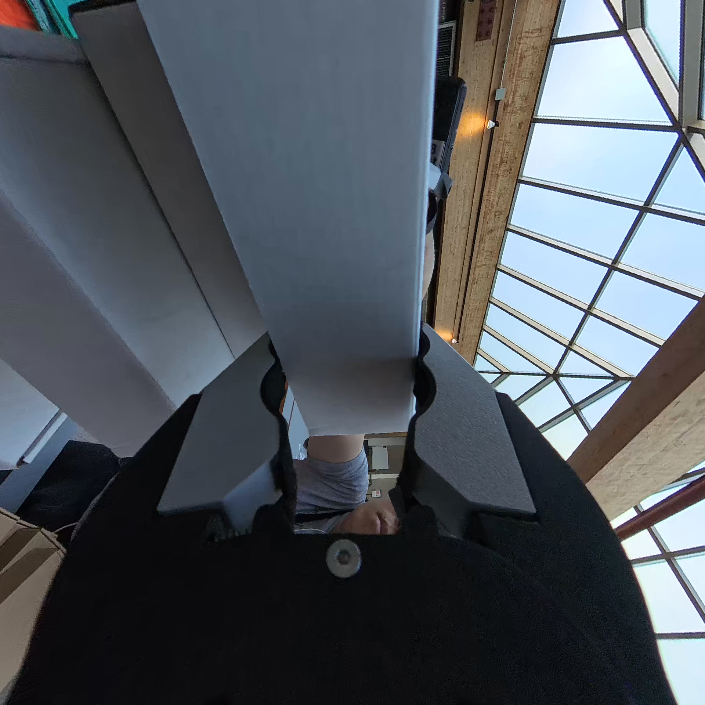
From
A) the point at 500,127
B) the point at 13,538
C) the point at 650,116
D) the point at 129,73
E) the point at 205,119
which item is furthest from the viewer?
the point at 500,127

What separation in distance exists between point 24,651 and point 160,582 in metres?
0.690

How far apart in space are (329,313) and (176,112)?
0.284 feet

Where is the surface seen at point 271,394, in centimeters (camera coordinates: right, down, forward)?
(-2.7, 1.4, 9.9)

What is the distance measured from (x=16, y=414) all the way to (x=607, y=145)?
600.7cm

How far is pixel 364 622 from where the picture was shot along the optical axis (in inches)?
1.70

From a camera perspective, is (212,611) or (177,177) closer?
(212,611)

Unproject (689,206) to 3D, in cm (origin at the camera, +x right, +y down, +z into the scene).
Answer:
(406.6, -176.4, 356.6)

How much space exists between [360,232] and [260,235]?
1.07 inches

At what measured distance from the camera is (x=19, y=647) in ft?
1.358

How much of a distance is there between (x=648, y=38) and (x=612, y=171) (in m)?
1.308

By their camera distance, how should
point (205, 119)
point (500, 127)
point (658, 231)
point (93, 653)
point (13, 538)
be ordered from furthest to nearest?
1. point (500, 127)
2. point (658, 231)
3. point (13, 538)
4. point (205, 119)
5. point (93, 653)

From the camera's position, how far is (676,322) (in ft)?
13.410

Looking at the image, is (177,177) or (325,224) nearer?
(325,224)

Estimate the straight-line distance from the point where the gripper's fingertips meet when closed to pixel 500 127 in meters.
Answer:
6.089

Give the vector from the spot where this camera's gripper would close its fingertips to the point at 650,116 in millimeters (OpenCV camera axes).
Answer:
(3569, -2803, 3385)

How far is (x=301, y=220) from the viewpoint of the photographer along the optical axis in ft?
0.255

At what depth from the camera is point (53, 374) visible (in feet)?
0.381

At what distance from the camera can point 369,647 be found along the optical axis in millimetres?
41

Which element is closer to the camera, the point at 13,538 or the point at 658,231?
the point at 13,538

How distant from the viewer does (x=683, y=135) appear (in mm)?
3290

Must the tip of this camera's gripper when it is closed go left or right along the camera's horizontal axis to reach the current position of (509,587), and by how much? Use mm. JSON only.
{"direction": "right", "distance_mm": 25}

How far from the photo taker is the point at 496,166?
4.958 metres

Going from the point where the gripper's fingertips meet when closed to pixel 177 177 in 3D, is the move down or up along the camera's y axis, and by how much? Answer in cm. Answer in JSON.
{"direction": "up", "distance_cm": 5.1}

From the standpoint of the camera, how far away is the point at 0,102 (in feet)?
0.243

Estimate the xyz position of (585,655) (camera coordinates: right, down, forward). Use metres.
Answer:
(0.032, 0.041, 0.040)

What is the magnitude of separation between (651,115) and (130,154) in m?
5.708
